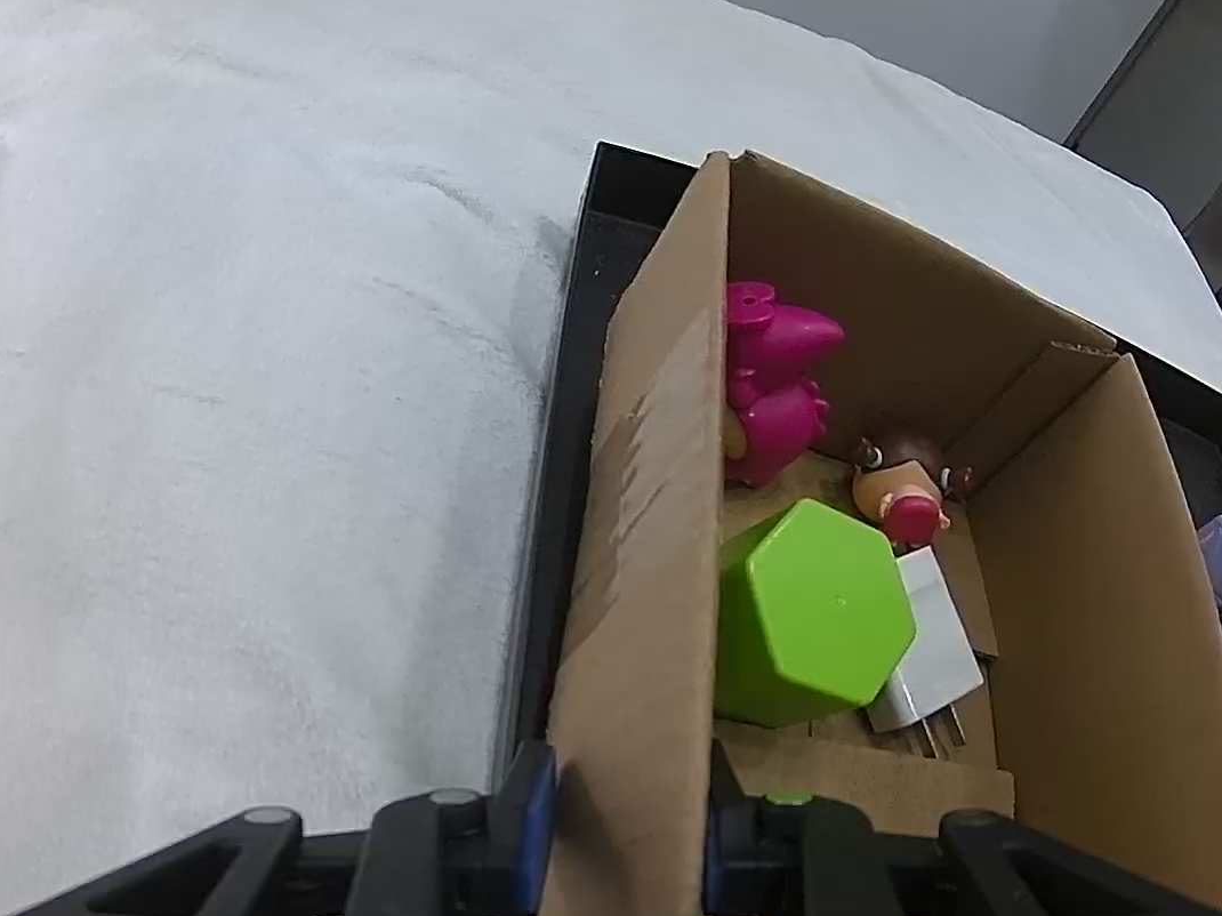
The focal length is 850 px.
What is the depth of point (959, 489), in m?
0.298
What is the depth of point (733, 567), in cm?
19.6
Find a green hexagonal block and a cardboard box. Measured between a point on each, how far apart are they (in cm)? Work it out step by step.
Green hexagonal block: at (818, 623), depth ≈ 19.4 cm
Cardboard box: at (1109, 715), depth ≈ 21.5 cm
Difference across the image ≈ 10.0 cm
Depth difference = 21.5 − 19.4 = 2.1 cm
Total distance = √(difference across the image² + depth difference²) = √(10.0² + 2.1²) = 10.2 cm
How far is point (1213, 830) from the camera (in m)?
0.166
